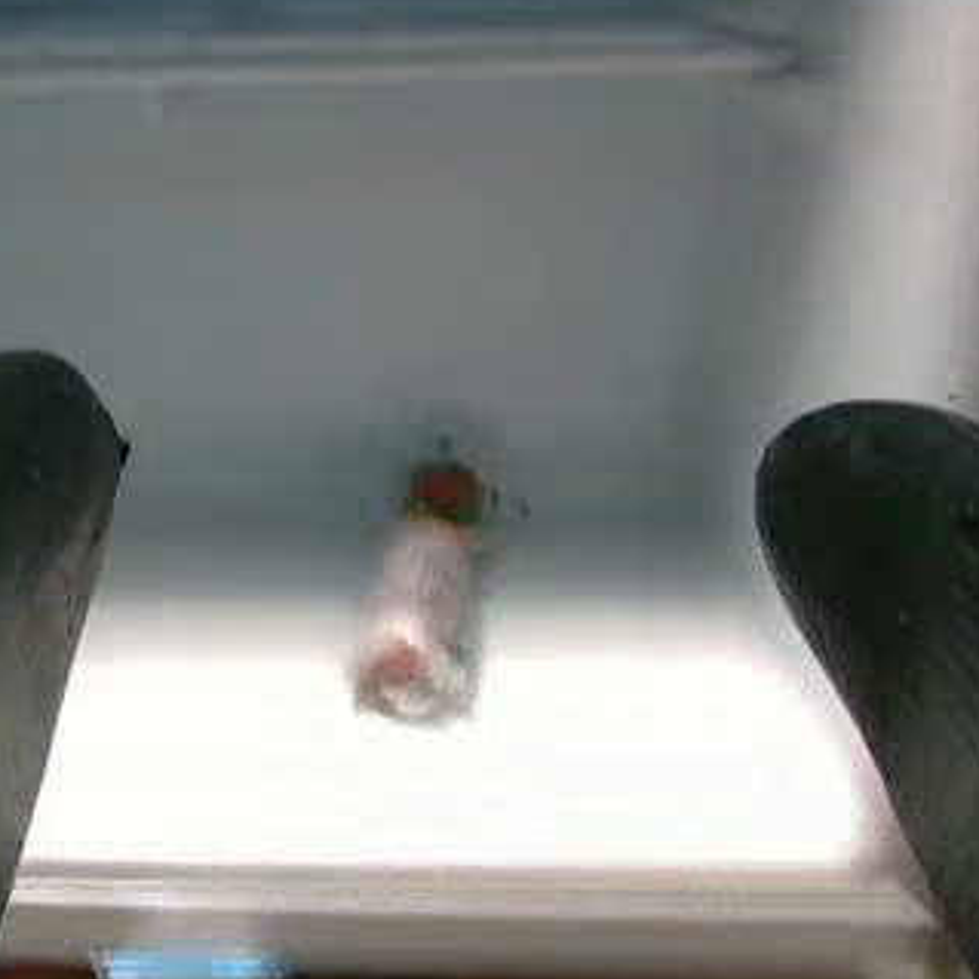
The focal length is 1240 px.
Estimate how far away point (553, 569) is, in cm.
43.1
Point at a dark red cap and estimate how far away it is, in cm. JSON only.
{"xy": [446, 492], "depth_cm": 44.1}
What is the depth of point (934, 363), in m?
0.256
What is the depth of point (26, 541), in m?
0.079
